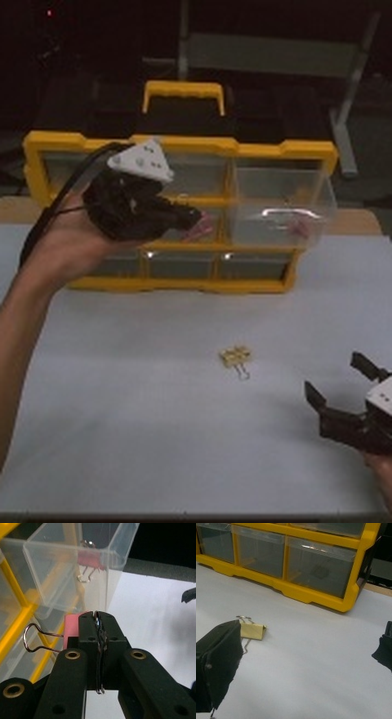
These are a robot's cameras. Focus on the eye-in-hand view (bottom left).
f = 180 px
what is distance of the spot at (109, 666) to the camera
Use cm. Estimated at 8.3 cm.
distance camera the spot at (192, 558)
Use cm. About 130.2 cm.
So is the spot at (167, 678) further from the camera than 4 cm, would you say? yes
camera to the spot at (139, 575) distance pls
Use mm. 546 mm, roughly.
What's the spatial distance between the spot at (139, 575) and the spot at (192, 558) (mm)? Somewhere around 968 mm.
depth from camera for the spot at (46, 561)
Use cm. Estimated at 14.0 cm.
